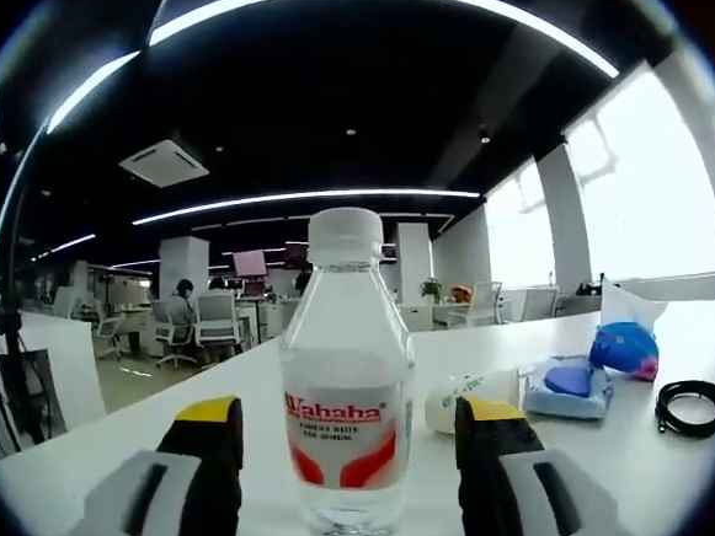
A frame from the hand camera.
Q1. Given the point at x=268, y=343 and the point at x=495, y=471, return the one farther from the camera.
A1. the point at x=268, y=343

Q2. Is it the case that the point at x=549, y=352 lies farther from the camera than the point at x=448, y=178?
A2. no

Q3. the point at x=169, y=379 or the point at x=343, y=307 nearer to camera
A3. the point at x=343, y=307

Q4. Guess how far the point at x=179, y=208 is from the lens. No need to be exact.
A4. approx. 162 inches

